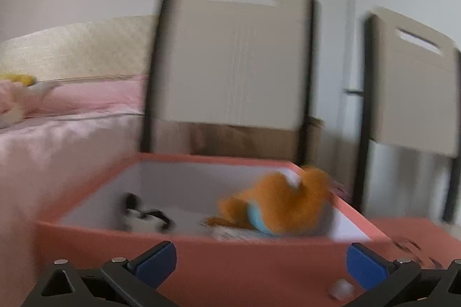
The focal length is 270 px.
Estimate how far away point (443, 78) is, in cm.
53.0
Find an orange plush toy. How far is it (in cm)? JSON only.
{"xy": [276, 208], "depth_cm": 29.4}
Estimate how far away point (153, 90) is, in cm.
47.5
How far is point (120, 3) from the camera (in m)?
1.08
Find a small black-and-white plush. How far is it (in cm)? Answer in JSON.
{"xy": [136, 220], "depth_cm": 32.5}
